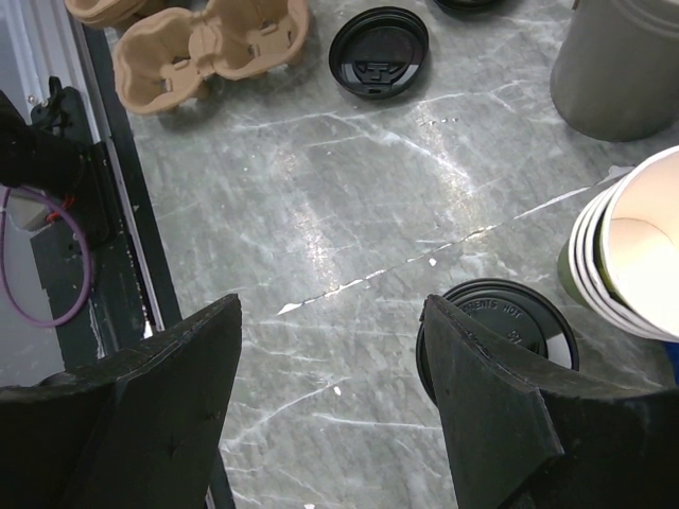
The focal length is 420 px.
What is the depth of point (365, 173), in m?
0.388
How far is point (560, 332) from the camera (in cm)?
22.3
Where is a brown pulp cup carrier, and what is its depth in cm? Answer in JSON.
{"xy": [237, 39], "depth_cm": 41.9}
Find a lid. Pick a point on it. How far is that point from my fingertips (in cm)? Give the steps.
Where the fingertips would meet: pixel (332, 304), depth ≈ 14.9 cm
Lid: pixel (380, 48), depth ≈ 39.0 cm
Forward = object depth - fingertip depth = 39.0 - 14.9 = 24.1 cm
Right of the fingertips ≈ 3.6 cm
Down from the fingertips ≈ -21.0 cm
Straight-line distance = √(forward² + right² + down²) = √(24.1² + 3.6² + (-21.0)²) = 32.2 cm
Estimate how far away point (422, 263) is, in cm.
36.5
